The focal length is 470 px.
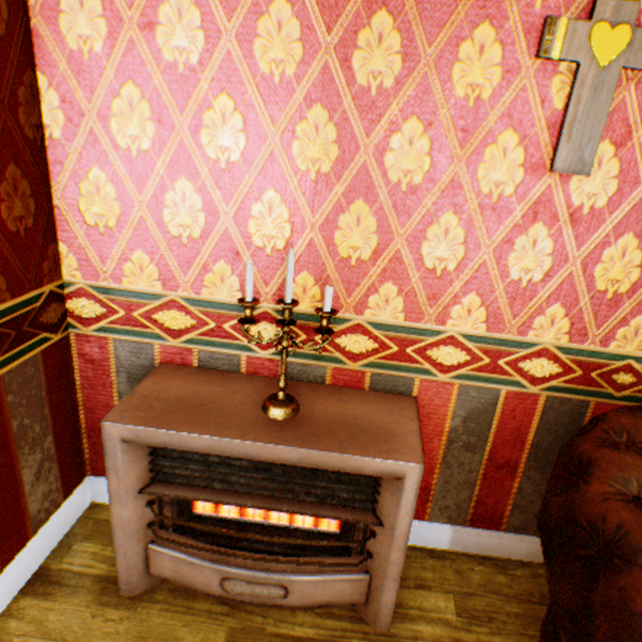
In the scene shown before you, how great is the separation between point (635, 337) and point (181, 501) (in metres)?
2.08

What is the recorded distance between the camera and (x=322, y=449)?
5.61 ft

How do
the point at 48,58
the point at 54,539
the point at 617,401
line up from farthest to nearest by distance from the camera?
the point at 54,539 > the point at 617,401 > the point at 48,58

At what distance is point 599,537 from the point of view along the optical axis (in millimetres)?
1264

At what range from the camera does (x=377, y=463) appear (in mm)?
1688

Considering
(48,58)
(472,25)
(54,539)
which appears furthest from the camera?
(54,539)

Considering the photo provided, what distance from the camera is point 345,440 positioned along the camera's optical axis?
177cm

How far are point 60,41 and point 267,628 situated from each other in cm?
246

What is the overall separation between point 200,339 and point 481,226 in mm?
1324

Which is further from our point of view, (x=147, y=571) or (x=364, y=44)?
(x=147, y=571)

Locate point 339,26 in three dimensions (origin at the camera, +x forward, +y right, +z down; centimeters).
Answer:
(167, 7, -103)

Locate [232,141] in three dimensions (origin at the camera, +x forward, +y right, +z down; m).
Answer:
(1.85, -0.34, -0.69)

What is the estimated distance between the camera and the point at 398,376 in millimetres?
2113

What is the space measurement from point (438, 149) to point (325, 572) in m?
1.78

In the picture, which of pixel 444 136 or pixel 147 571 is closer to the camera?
pixel 444 136

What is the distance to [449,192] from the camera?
1808 mm

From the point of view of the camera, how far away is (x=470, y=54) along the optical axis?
1.64 meters

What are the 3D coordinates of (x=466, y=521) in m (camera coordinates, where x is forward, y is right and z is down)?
(2.36, 0.77, 1.05)

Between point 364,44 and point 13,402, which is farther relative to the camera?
point 13,402

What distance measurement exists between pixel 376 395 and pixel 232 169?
1.14 m

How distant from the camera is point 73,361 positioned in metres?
2.29

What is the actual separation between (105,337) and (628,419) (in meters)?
2.25

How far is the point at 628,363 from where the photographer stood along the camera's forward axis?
6.40 feet
